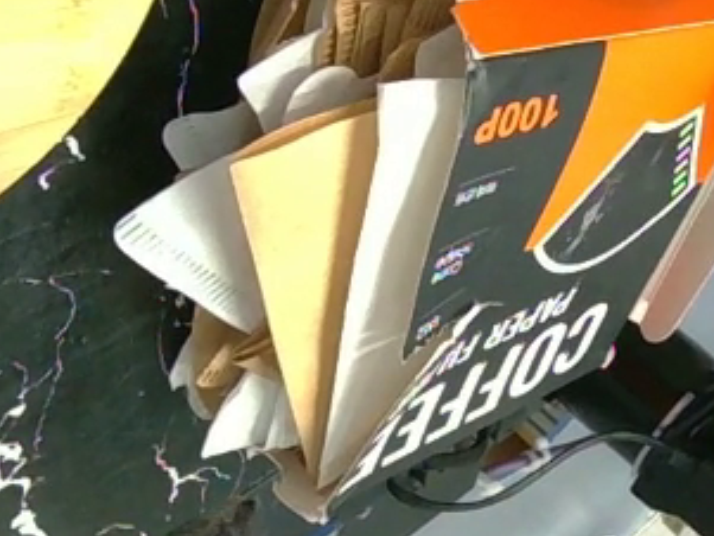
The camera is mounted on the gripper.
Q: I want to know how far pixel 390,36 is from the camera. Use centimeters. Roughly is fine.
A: I'd say 20 centimeters.
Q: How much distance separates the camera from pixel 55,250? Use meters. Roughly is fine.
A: Depth: 0.22 meters.
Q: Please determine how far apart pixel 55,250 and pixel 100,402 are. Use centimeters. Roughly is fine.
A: Around 5 centimeters, point to point.
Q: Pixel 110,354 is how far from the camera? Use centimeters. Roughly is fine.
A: Its depth is about 25 centimeters.
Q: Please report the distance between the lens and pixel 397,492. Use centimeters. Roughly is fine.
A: It's 41 centimeters away.
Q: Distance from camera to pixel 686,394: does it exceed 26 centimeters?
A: Yes.
